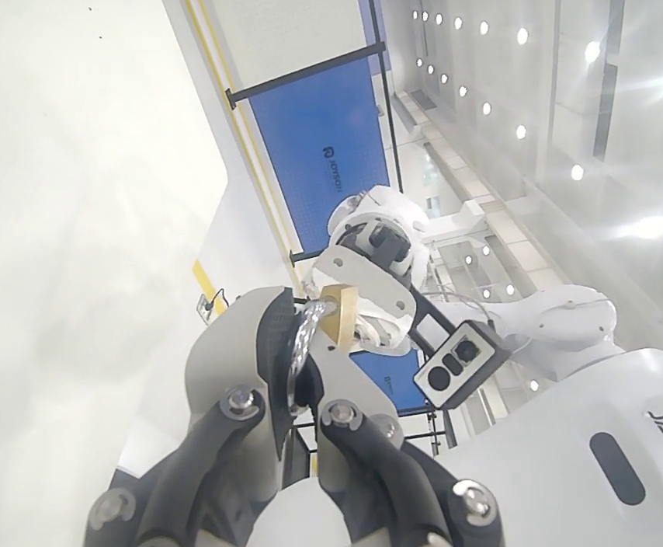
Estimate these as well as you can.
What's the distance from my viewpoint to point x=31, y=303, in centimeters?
22.3

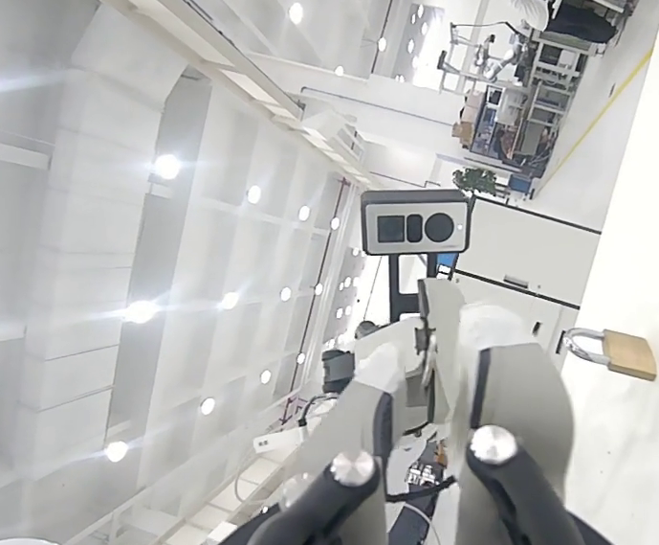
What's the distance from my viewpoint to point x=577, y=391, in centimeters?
44.0

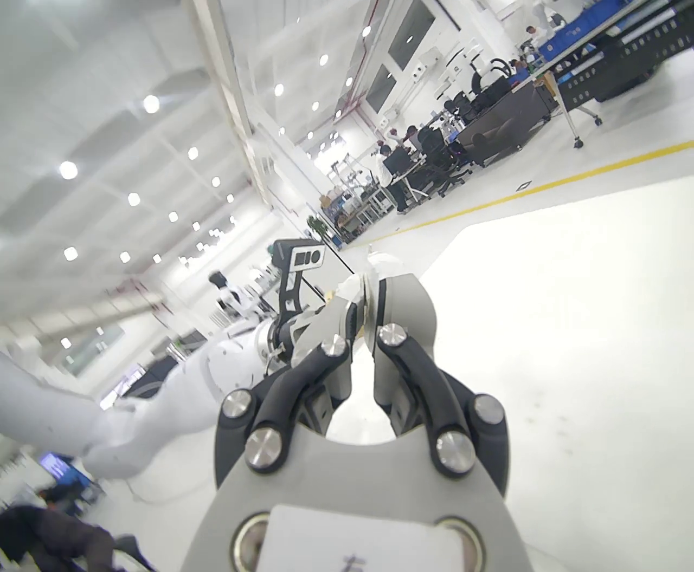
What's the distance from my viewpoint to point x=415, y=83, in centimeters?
558.1

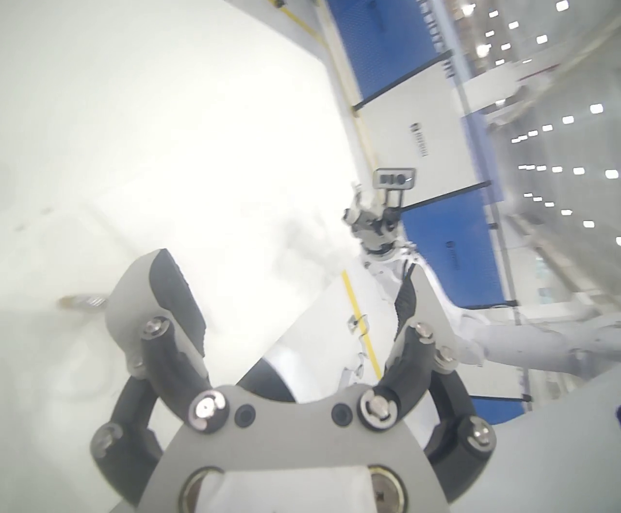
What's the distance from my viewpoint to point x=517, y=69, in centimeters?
331.8

